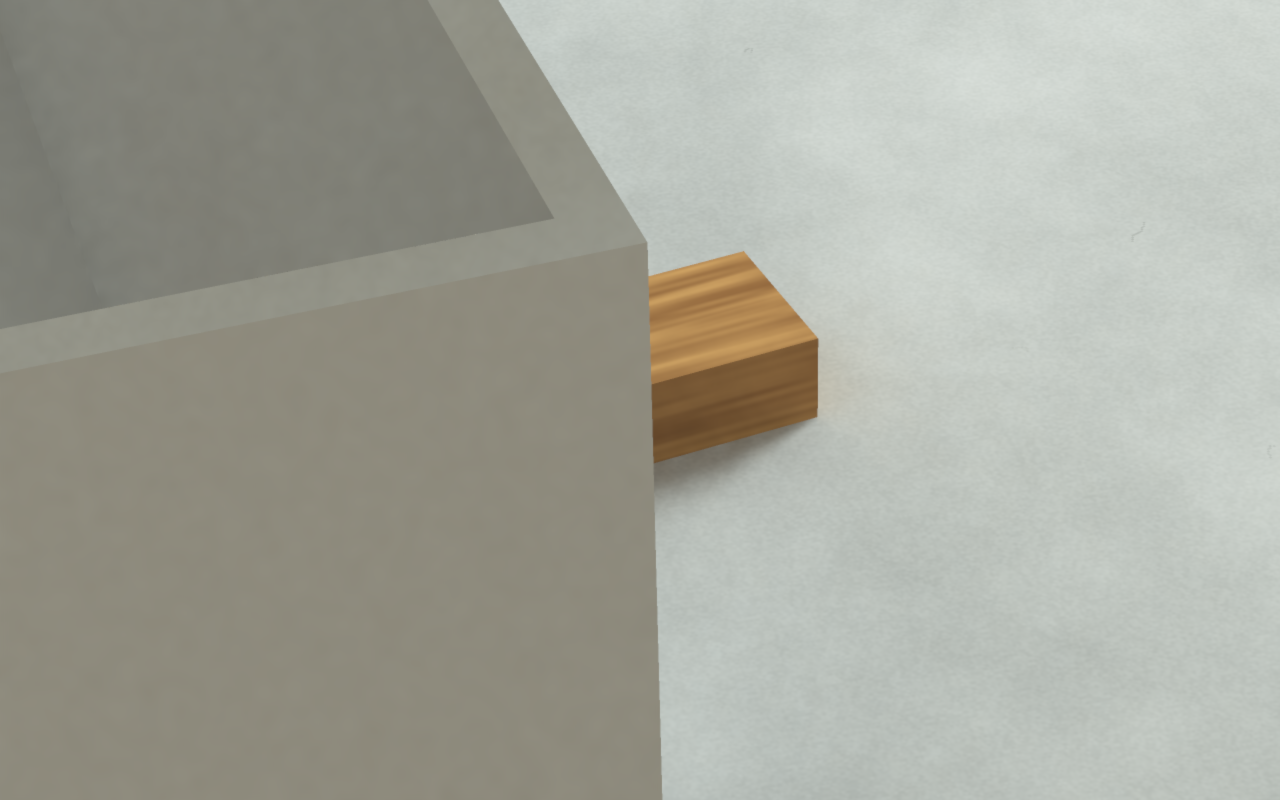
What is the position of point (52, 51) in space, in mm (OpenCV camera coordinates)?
(-86, -51, 507)

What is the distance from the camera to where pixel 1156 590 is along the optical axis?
1.507 feet

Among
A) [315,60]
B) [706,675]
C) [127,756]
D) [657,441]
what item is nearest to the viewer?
[127,756]

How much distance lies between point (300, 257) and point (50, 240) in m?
0.212

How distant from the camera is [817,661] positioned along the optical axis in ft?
1.474

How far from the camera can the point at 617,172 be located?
1.795 feet

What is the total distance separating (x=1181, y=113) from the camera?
0.558m

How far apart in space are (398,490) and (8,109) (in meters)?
0.351

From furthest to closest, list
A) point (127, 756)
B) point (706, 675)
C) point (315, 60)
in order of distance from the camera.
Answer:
1. point (706, 675)
2. point (315, 60)
3. point (127, 756)

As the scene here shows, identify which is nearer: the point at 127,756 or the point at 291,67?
the point at 127,756

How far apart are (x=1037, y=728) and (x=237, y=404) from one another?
9.29 inches

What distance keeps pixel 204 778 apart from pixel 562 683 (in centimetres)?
2.6

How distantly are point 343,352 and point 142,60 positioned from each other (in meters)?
0.198

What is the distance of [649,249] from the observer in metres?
0.529

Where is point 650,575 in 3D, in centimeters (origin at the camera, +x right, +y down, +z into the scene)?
(0.1, 1.2, 23.7)

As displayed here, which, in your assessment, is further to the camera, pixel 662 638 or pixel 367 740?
pixel 662 638

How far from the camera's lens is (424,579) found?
0.231 m

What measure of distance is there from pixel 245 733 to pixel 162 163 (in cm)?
18.7

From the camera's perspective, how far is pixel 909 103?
562mm

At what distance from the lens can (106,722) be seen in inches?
9.01

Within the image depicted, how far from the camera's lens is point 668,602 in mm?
460

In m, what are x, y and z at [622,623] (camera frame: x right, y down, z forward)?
(-0.001, 0.015, 0.239)
